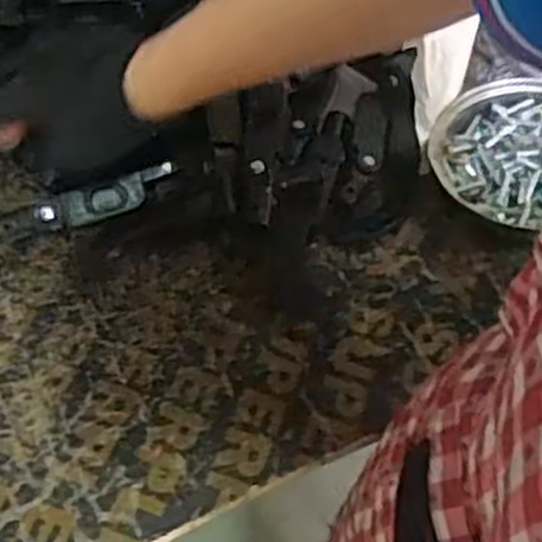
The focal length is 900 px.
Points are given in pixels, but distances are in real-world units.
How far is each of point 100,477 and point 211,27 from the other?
0.890 feet

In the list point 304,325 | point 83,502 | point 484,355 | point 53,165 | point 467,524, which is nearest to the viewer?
point 467,524

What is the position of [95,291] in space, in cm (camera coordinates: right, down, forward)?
(-12.1, 1.4, 61.2)

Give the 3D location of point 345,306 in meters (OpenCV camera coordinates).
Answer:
(0.051, 0.024, 0.613)

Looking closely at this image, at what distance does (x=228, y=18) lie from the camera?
1.521ft

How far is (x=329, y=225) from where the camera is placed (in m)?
0.642

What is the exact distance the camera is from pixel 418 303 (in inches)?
24.34

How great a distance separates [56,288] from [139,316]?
0.202 feet

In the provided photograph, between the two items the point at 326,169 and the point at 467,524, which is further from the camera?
the point at 326,169

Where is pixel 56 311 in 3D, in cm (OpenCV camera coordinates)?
(-14.5, 2.7, 60.0)

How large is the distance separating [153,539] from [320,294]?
0.200 metres

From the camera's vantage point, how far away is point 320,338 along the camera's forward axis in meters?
0.599

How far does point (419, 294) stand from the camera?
62.1 centimetres

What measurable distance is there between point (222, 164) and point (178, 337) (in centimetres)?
11.9

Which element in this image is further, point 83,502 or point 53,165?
point 53,165

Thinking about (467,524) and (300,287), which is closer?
(467,524)

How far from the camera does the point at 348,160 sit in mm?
656

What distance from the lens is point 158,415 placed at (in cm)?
56.3

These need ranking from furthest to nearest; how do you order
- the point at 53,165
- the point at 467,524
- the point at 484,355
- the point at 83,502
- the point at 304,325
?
the point at 53,165
the point at 304,325
the point at 83,502
the point at 484,355
the point at 467,524

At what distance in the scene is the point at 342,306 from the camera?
2.012ft

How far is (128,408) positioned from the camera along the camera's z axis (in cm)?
56.4

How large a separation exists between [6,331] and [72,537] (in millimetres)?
150

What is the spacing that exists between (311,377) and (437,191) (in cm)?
17.5
